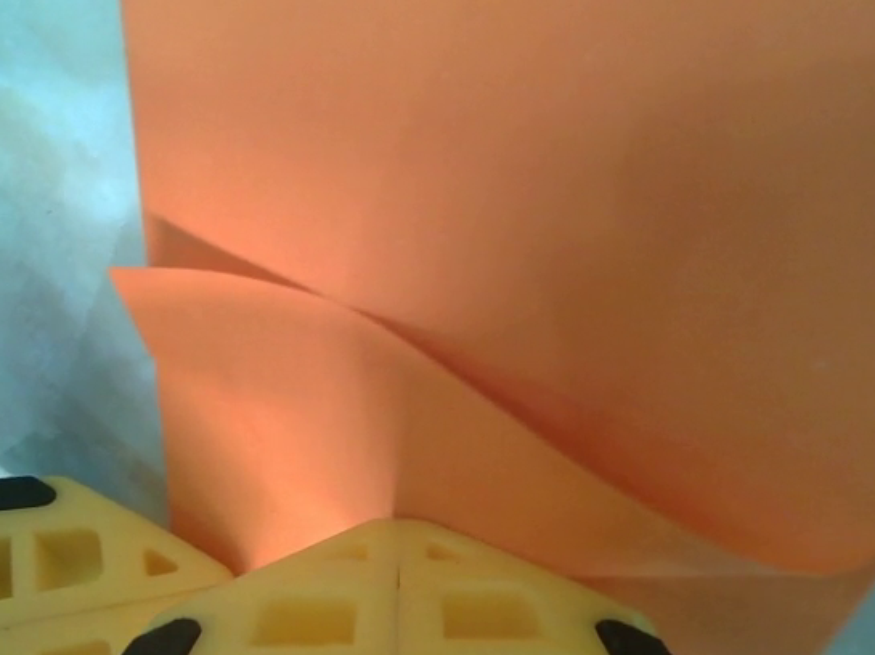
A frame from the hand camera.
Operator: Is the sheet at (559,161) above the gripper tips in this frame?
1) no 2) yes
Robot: 2)
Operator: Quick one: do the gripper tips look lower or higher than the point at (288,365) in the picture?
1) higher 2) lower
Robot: 2)
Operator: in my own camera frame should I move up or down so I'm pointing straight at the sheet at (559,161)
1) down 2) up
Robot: 2)
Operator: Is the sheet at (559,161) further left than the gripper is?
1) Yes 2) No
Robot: 2)
